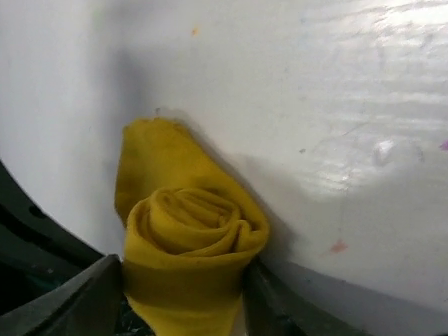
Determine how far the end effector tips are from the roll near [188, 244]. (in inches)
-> 0.7 inches
